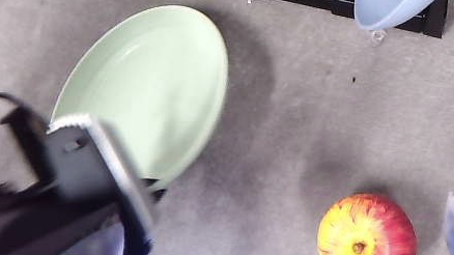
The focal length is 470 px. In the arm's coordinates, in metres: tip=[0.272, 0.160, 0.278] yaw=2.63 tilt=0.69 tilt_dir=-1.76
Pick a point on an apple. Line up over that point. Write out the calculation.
Apple: at (366, 244)
Going straight down, the gripper lands at: (359, 243)
Offset right in the image ≈ 0.005 m
Offset up in the image ≈ -0.001 m
Image right, in the arm's axes = (cos(yaw), sin(yaw)) = (cos(2.63), sin(2.63)) = (-0.872, 0.490)
Image up, in the arm's axes = (-sin(yaw), cos(yaw)) = (-0.490, -0.872)
Move = offset right × image right + offset up × image up = 0.005 × (-0.872, 0.490) + (-0.001) × (-0.490, -0.872) = (-0.004, 0.003) m
Target = tip + move = (0.272, 0.160) + (-0.004, 0.003) = (0.268, 0.163) m
Length of the move = √((-0.004)² + 0.003²) = 0.005 m
Lined up before the move (within 0.02 m)? 0.005 < 0.02, so yes
